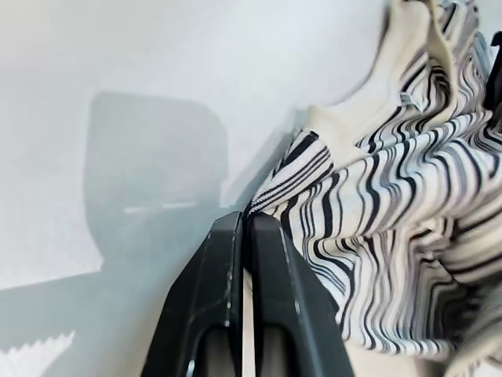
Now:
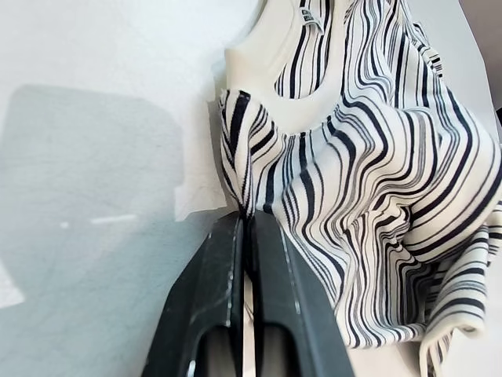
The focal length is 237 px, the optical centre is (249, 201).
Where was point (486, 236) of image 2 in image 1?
out of view
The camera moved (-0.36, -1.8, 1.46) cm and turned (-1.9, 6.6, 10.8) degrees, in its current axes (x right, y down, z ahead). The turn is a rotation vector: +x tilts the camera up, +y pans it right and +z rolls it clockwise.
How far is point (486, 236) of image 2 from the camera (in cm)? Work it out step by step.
Match in image 1: out of view, so can't triangulate
Depth by eye ≈ 13.4 cm
